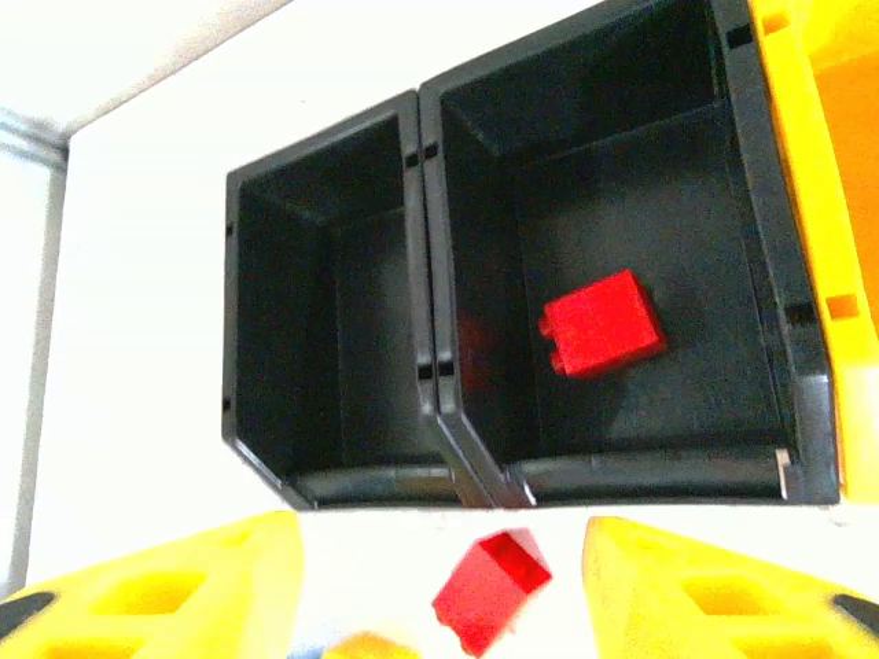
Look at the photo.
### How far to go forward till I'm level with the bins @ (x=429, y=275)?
Approx. 13.2 cm.

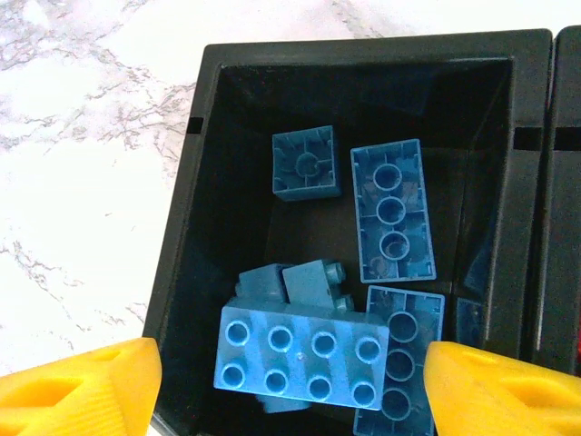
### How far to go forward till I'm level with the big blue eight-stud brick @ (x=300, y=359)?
Approx. 3.0 cm.

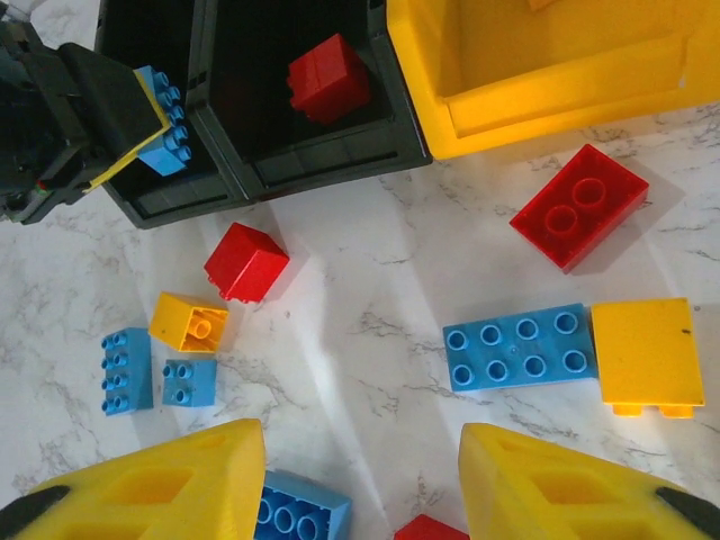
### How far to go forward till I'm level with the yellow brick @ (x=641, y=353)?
Approx. 6.7 cm.

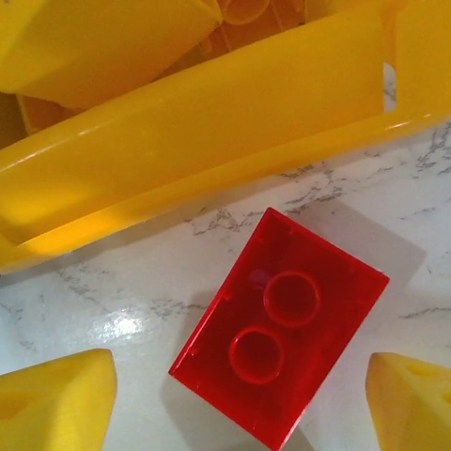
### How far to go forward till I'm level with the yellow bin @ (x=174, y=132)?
Approx. 0.7 cm.

